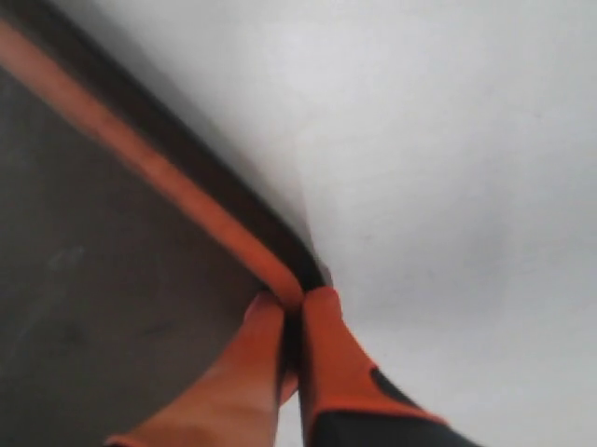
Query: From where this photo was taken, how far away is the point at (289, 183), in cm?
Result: approx. 10.5 cm
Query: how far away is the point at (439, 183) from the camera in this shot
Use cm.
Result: approx. 11.1 cm
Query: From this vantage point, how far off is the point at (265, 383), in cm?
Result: approx. 7.5 cm
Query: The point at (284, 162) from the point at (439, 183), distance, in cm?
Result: approx. 3.8 cm
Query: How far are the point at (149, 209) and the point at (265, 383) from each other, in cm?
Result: approx. 4.6 cm
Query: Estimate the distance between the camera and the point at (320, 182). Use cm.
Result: approx. 10.6 cm
